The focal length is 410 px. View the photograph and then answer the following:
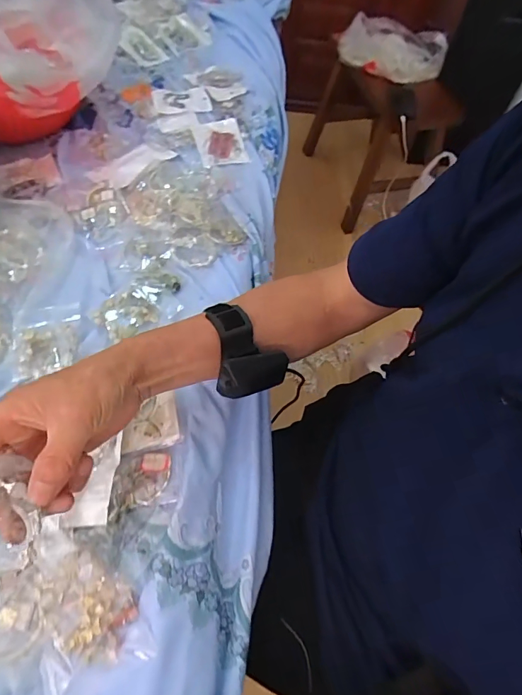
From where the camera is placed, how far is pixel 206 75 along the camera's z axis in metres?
0.753

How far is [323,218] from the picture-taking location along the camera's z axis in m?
2.108

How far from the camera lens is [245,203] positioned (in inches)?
23.42

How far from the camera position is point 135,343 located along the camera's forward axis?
32.8 centimetres

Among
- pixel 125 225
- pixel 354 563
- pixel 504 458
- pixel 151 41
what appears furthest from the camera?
pixel 151 41

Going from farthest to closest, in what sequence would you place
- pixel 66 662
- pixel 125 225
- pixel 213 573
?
pixel 125 225 → pixel 213 573 → pixel 66 662

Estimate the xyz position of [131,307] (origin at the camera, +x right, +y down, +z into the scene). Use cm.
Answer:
(-15.3, -4.7, 48.4)

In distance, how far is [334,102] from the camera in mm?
1673

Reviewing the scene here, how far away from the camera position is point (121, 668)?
0.308 metres

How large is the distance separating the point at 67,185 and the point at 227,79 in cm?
37.2

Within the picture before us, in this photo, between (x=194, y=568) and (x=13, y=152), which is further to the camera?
(x=13, y=152)

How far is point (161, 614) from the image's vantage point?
1.068 ft

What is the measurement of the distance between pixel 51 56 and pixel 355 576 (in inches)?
30.61

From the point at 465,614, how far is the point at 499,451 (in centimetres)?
10.7

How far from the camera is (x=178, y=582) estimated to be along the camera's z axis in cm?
33.8

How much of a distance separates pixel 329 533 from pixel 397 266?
28.7cm

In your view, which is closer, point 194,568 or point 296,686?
point 194,568

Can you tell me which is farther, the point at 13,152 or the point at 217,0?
the point at 217,0

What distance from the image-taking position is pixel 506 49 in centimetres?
137.3

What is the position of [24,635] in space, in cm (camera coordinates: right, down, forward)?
(-17.8, 21.7, 31.3)

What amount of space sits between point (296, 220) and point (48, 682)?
1969mm

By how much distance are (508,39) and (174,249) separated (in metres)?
1.556

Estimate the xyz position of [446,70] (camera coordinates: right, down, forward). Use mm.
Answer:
(640, -956, 1394)
